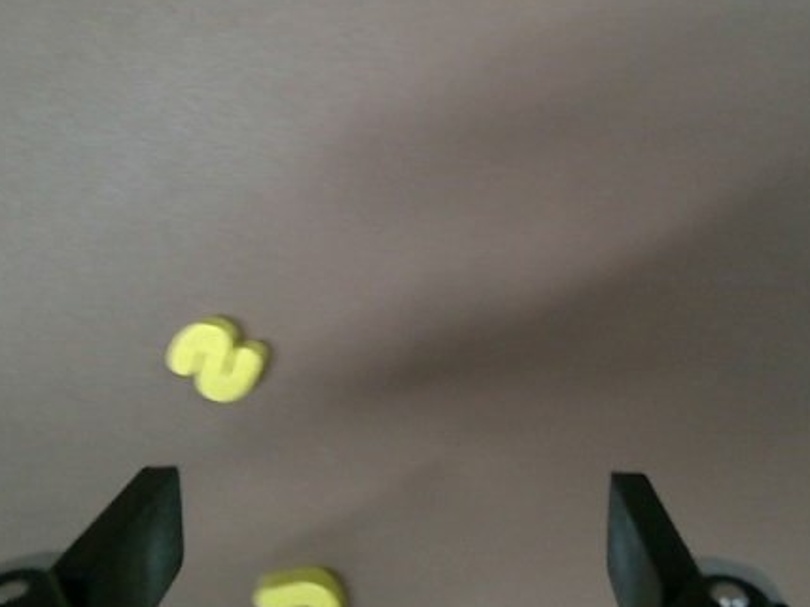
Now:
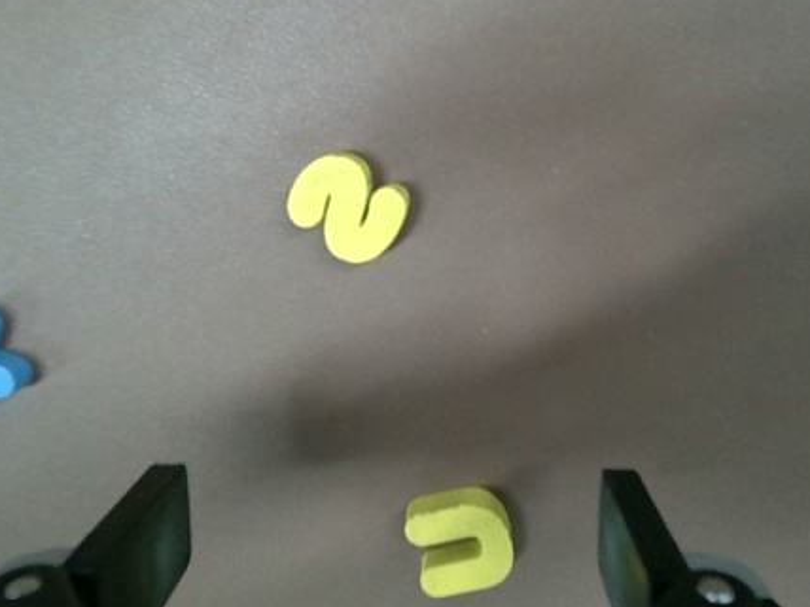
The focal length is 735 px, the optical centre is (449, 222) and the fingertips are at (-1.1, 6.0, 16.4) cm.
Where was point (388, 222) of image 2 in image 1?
[246, 373]
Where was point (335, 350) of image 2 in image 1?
[206, 464]
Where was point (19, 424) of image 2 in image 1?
out of view
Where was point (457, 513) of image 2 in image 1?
[294, 588]
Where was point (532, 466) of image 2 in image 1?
[365, 545]
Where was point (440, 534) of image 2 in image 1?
[282, 604]
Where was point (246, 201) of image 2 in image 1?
[139, 350]
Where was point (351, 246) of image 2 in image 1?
[218, 390]
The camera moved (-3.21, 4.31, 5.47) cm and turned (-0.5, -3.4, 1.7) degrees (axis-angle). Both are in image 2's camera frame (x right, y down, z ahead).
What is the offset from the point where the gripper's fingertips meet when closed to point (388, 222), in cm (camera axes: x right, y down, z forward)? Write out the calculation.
Match in image 1: (246, 373)
Lens distortion: small
Without the rotation = (246, 373) rotated by (0.5, 3.4, -1.7) degrees = (297, 369)
Parallax in y = 369 - 222 = 147 px
Pixels from centre = 369 - 222 = 147 px
Depth = (focal length * move down - pixels from centre * move ahead) / parallax = (735 * 4.31 - 147 * 5.47) / 147 = (3167.85 - 804.09) / 147 = 2363.76 / 147 = 16.1 cm
Right of the camera = (x - centre x) * depth / focal length = (388 - 449) * 16.1 / 735 = -1.3 cm
Down from the camera = (y - centre y) * depth / focal length = (222 - 222) * 16.1 / 735 = 0.0 cm
Offset = (right, down, depth) - fingertips = (-1.3, 0.0, 16.1) - (-1.1, 6.0, 16.4) = (-0.2, -6.0, -0.3) cm
Would the fingertips close on that exact spot? no
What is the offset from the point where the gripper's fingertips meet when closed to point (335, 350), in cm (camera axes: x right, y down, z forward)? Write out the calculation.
Match in image 1: (206, 464)
Lens distortion: small
Without the rotation = (206, 464) rotated by (0.5, 3.4, -1.7) degrees = (261, 459)
Parallax in y = 459 - 350 = 109 px
Pixels from centre = 459 - 222 = 237 px
Depth = (focal length * move down - pixels from centre * move ahead) / parallax = (735 * 4.31 - 237 * 5.47) / 109 = (3167.85 - 1296.39) / 109 = 1871.46 / 109 = 17.2 cm
Right of the camera = (x - centre x) * depth / focal length = (335 - 449) * 17.2 / 735 = -2.7 cm
Down from the camera = (y - centre y) * depth / focal length = (350 - 222) * 17.2 / 735 = 3.0 cm
Offset = (right, down, depth) - fingertips = (-2.7, 3.0, 17.2) - (-1.1, 6.0, 16.4) = (-1.6, -3.0, 0.8) cm
Would the fingertips close on that exact spot? no
